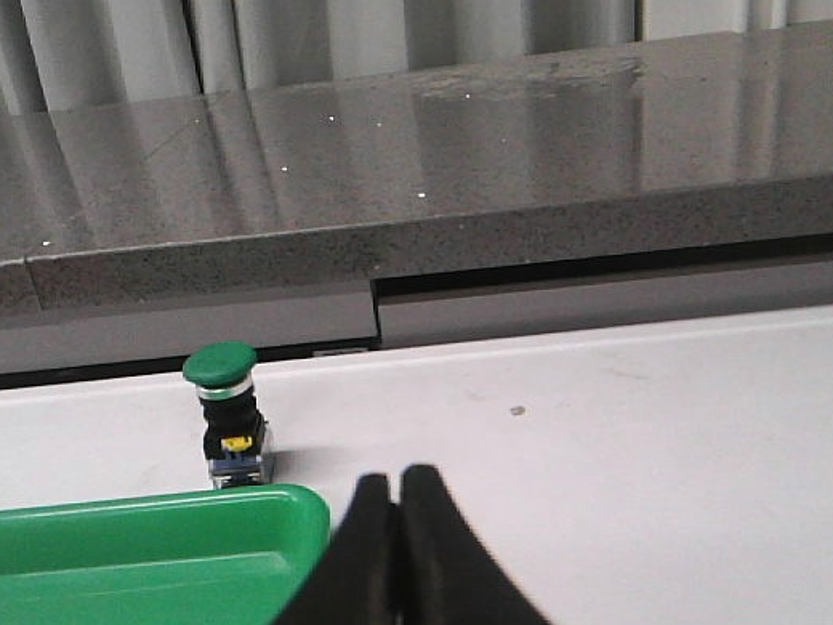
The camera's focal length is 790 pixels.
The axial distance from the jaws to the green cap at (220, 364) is 0.269 metres.
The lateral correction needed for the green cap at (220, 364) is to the left.
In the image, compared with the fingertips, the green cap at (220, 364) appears higher.
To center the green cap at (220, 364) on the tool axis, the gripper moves 0.092 metres to the left and 0.095 metres down.
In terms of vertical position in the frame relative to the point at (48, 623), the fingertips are further up.
